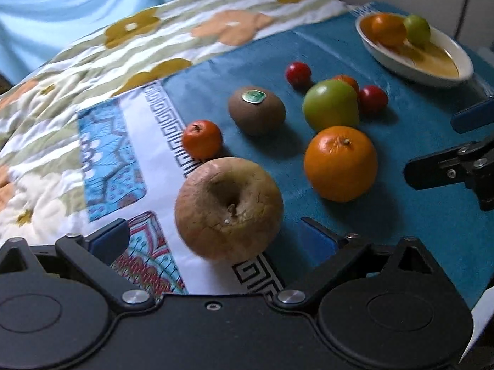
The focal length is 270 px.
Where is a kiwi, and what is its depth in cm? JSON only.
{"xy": [262, 117], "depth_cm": 23.8}
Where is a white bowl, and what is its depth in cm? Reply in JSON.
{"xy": [398, 64], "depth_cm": 25.2}
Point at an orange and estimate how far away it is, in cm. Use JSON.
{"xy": [341, 159], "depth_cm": 17.3}
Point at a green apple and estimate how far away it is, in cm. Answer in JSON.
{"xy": [331, 103], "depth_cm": 21.3}
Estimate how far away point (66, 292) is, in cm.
5.7
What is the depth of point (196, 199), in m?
0.158
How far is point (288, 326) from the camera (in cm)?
5.1
